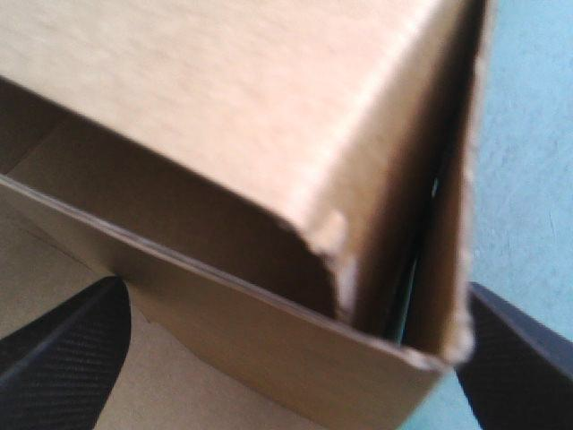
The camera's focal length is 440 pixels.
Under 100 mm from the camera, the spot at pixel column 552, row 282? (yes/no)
No
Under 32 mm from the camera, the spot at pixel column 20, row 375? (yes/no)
No
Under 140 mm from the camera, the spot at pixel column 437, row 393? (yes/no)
No
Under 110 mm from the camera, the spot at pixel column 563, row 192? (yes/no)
No
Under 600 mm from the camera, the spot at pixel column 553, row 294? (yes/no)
Yes
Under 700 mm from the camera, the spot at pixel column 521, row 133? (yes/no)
Yes
